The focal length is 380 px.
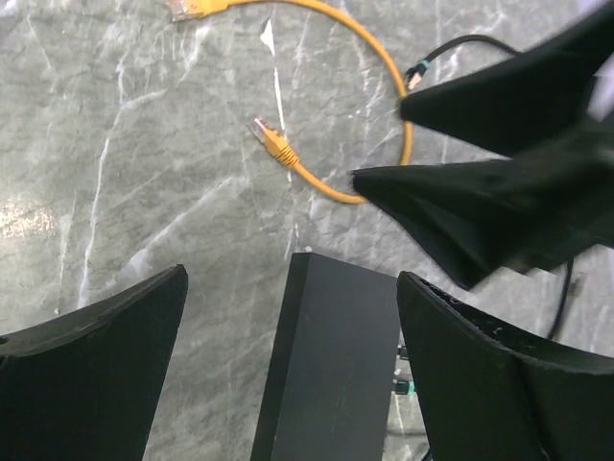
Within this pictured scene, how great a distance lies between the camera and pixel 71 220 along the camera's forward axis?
0.20 m

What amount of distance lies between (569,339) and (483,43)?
1.345 feet

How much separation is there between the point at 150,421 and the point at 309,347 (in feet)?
0.48

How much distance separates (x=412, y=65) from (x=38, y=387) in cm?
39.0

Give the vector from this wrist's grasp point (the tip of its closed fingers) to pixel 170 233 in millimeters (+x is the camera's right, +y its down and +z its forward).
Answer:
(-78, -17, 84)

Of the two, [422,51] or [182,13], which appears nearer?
[182,13]

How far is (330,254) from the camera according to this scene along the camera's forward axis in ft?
0.98

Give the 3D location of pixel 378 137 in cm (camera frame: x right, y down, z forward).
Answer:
(6.5, -8.5, 33.7)

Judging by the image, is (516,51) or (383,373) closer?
(383,373)

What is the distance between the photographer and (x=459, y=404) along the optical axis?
8.8 cm

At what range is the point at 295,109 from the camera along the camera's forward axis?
0.952 feet

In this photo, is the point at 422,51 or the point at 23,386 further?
the point at 422,51

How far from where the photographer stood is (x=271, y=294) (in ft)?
0.88

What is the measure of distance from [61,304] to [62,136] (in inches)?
3.60

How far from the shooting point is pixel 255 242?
0.26 meters

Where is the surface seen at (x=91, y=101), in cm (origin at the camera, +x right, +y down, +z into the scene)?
(-12.3, -7.5, 21.3)

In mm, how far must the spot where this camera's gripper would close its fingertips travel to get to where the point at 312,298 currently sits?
111

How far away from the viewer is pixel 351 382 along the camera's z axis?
27.0 cm

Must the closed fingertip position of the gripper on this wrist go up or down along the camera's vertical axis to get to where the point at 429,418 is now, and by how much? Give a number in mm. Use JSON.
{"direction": "down", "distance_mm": 37}

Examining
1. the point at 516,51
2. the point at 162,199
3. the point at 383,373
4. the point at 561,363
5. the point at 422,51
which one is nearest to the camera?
the point at 561,363

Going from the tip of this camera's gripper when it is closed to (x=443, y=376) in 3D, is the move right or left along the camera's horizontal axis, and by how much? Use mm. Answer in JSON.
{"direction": "right", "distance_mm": 42}

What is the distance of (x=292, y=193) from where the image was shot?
0.28 m

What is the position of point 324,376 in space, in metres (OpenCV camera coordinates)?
(0.013, 0.098, 0.258)

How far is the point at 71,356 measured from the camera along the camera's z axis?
0.255 feet

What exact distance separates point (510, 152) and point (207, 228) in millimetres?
187

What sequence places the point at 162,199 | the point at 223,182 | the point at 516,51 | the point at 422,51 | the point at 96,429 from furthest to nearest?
the point at 516,51
the point at 422,51
the point at 223,182
the point at 162,199
the point at 96,429

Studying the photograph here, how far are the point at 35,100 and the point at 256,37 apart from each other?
0.15 m
